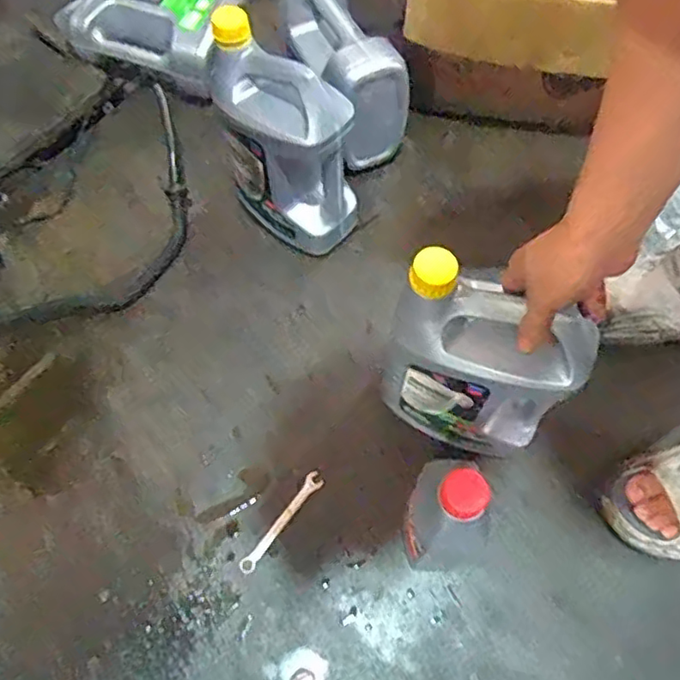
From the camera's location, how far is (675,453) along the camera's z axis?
74.9 centimetres

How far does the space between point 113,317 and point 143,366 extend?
0.322 feet

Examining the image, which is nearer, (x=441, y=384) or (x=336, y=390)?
(x=441, y=384)

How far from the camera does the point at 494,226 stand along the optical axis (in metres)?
0.935

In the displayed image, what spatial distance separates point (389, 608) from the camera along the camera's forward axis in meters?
0.740

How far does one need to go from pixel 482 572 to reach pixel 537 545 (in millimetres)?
76

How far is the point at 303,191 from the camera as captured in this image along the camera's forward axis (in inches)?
34.89

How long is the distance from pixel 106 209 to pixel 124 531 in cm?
54.1

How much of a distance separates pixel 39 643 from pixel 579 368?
0.694 meters

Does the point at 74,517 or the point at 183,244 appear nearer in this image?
the point at 74,517

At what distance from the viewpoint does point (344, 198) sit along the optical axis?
2.878 ft

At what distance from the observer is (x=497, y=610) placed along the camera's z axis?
2.375 feet

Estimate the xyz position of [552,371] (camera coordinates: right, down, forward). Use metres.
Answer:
(0.203, 0.030, 0.590)

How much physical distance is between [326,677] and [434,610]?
0.146 metres

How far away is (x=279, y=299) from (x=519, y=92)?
46.5 centimetres

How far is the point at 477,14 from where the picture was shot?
0.821 m

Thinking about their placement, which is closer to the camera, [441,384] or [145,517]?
[441,384]

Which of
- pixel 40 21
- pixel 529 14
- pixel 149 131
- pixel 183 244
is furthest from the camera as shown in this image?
pixel 40 21

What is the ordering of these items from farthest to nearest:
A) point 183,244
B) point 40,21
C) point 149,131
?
point 40,21 > point 149,131 > point 183,244

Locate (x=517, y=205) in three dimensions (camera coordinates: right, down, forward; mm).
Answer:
(269, -204, 937)

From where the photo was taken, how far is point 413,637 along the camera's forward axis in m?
0.722

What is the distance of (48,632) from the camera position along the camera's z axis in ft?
2.441

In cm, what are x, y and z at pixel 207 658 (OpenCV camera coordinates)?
(-15.4, 37.0, 71.6)
